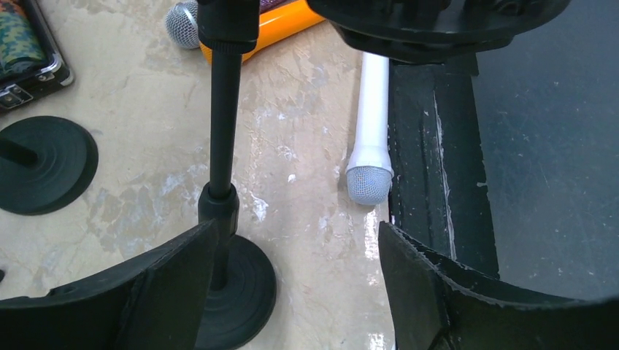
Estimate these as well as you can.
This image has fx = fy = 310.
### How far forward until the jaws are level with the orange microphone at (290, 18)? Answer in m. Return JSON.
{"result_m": 0.316}

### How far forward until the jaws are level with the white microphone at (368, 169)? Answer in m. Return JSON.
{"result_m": 0.132}

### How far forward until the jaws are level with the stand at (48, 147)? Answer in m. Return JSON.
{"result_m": 0.162}

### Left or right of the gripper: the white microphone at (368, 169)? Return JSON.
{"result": "right"}

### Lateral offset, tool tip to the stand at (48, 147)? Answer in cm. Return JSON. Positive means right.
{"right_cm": -27.2}

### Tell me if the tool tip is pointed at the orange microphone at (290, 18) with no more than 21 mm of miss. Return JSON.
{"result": false}

